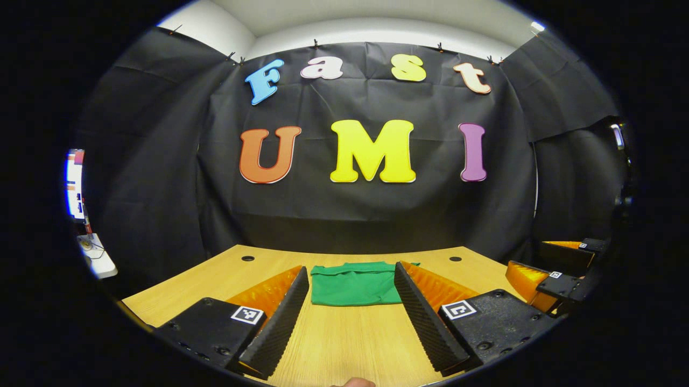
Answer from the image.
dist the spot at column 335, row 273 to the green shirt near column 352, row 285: 87 millimetres
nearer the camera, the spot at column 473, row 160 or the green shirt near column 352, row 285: the green shirt near column 352, row 285
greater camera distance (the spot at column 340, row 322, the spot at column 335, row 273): the spot at column 335, row 273
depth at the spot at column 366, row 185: 643 millimetres
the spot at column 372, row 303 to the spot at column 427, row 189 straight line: 507 millimetres
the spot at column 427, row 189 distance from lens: 626 millimetres
